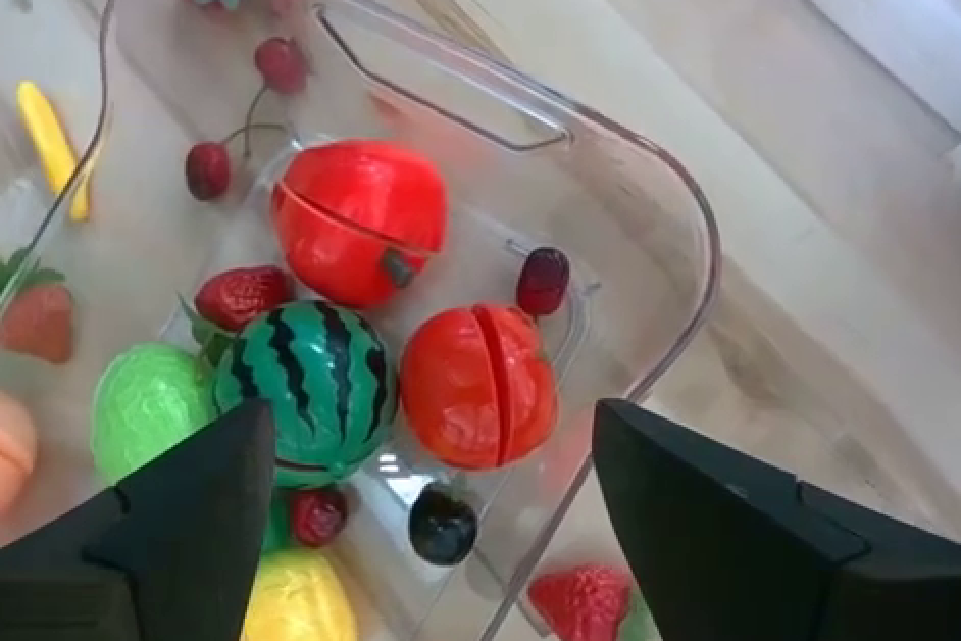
Which horizontal direction in the frame should the gripper slide to line up with the loose strawberry @ [39, 321]?
left
Which is closer to the fingertips of the gripper in this image, the striped dark green watermelon @ [315, 382] or the lime green fruit @ [149, 409]?
the striped dark green watermelon
Judging by the image, which way, down or up, should the striped dark green watermelon @ [315, 382] go to reach the yellow fruit @ [294, 619]?
down
In the photo, compared with the tupperware @ [668, 192], is the loose strawberry @ [39, 321] down or up?
down
Someone wants to drag the yellow fruit @ [294, 619] to the lime green fruit @ [149, 409]. Do they drag it right or left in the picture?
left
Can you tell me which way the gripper should slide sideways to line up with the tupperware @ [668, 192]?
right
